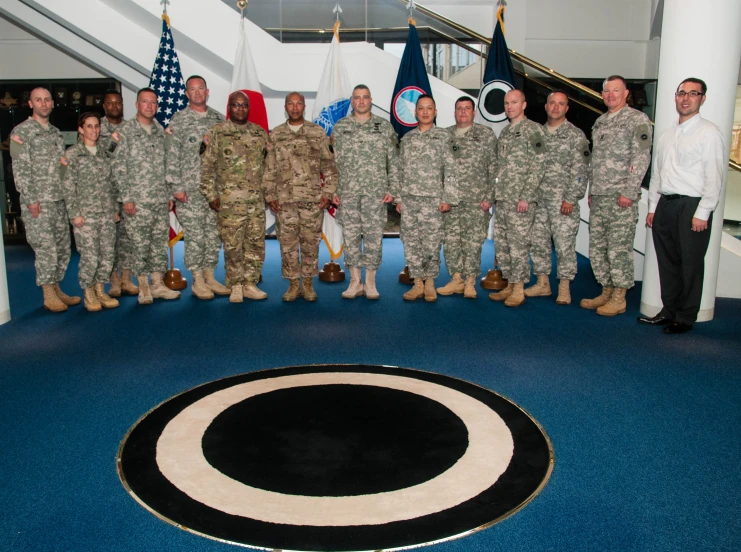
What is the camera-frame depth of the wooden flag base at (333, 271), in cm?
596.9
